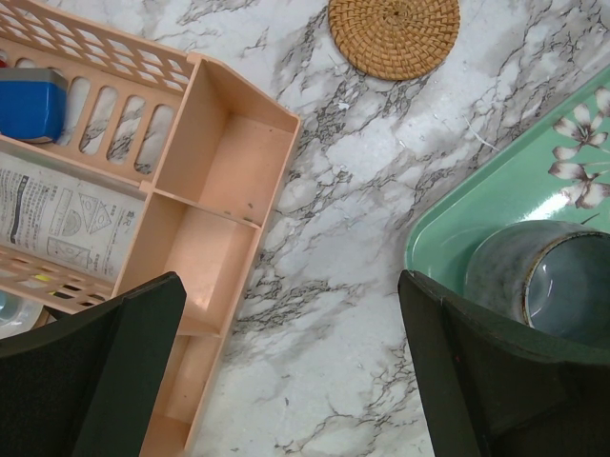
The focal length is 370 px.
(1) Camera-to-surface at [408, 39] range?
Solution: 30.3 cm.
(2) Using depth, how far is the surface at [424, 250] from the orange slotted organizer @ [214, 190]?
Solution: 17.4 cm.
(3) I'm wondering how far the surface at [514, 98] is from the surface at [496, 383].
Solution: 30.2 cm.
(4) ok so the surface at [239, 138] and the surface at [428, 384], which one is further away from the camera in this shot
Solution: The surface at [239, 138].
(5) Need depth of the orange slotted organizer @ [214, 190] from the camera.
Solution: 29.9 cm.
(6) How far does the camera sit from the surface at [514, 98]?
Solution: 30.6 cm.
